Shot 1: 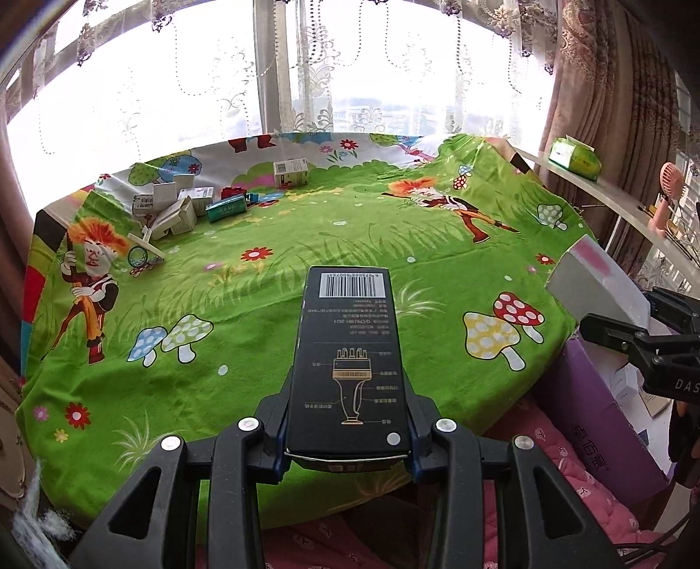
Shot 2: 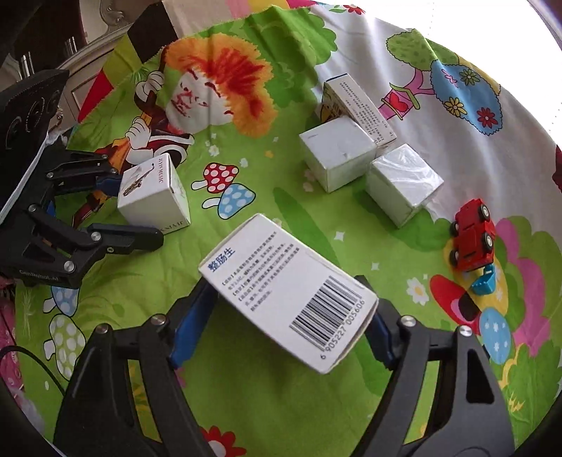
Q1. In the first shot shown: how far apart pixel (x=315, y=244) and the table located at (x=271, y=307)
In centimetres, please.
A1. 11.9 centimeters

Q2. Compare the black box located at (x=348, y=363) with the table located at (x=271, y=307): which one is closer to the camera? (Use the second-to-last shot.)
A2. the black box

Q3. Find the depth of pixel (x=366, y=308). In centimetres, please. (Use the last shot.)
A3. 7.4 centimeters

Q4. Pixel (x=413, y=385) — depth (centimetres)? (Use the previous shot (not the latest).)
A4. 19.2 centimeters

